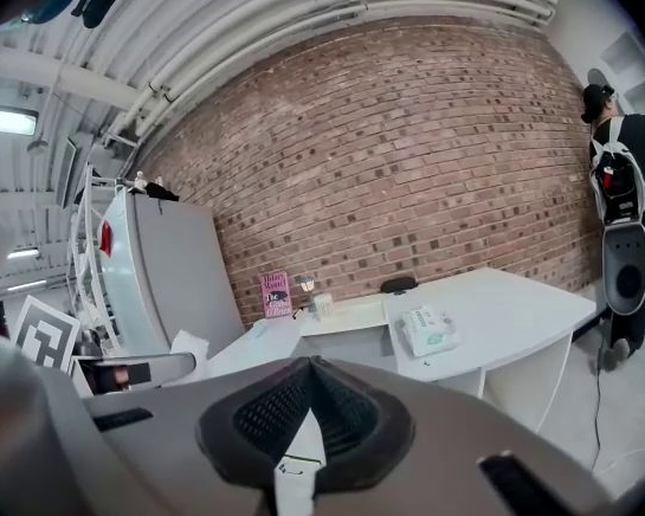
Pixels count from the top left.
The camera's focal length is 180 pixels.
Quick one: depth of pixel <202, 173>?
108.4 cm
Hey, which is nearer the camera, pixel <175, 231> or pixel <211, 302>?
Pixel <175, 231>
What's the depth to pixel <391, 322>?
53.9 cm
Pick the nearer of pixel <169, 142> and pixel <333, 429>.
Pixel <333, 429>
How far does pixel <217, 178> sit from pixel <202, 173>?
16.7 cm
How far back from the lens is pixel <217, 178>?
105.6 cm
How much distance lies between pixel <333, 429> and pixel <175, 231>, point to point?
100.3 cm
